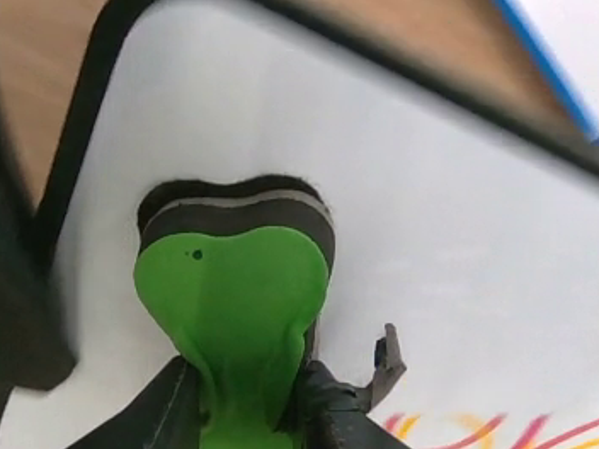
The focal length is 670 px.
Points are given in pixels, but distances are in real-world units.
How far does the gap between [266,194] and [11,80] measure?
0.176 m

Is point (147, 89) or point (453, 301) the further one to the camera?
point (453, 301)

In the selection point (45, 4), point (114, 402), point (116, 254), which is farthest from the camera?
point (45, 4)

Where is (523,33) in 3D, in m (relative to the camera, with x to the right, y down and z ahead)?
(0.098, -0.083, 0.309)

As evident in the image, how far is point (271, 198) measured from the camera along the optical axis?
0.128 m

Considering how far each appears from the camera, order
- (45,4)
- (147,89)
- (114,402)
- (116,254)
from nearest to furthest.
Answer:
1. (147,89)
2. (116,254)
3. (114,402)
4. (45,4)

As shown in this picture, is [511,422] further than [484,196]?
Yes

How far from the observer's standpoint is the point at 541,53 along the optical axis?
1.008 ft

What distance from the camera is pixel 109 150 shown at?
5.35 inches

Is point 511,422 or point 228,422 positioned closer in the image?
point 228,422

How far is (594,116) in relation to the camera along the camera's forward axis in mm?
305

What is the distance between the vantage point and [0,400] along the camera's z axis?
0.573 ft

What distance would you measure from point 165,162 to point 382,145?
1.71 inches

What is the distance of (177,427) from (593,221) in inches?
3.76

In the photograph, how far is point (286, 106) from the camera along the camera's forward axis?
0.428ft

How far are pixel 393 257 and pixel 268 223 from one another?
37 mm

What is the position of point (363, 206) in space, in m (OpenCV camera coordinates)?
(0.013, -0.003, 0.140)

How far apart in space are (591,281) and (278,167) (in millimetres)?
73

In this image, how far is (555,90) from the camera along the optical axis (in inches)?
12.21

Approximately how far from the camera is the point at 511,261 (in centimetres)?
14.6

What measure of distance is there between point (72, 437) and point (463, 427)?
0.355 feet

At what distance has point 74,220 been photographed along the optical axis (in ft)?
0.476

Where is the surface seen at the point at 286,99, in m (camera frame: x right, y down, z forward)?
(-0.003, -0.023, 0.130)
